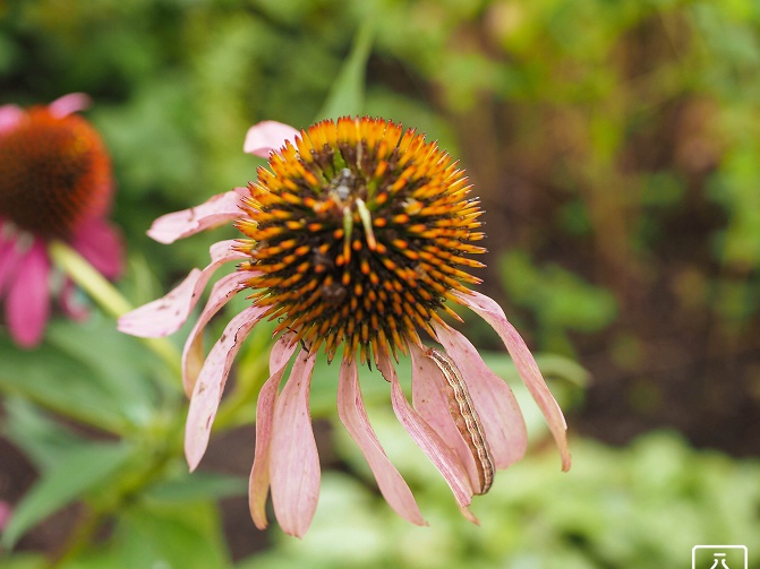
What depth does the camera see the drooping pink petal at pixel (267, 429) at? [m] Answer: approx. 0.175 metres
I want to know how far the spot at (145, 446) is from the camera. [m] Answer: approx. 0.239 metres
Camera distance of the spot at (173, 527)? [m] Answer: approx. 0.242 metres
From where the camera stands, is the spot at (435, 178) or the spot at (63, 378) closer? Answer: the spot at (435, 178)
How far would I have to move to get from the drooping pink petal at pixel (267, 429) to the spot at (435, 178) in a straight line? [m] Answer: approx. 0.049 metres
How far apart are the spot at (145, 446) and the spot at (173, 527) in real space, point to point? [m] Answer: approx. 0.018 metres
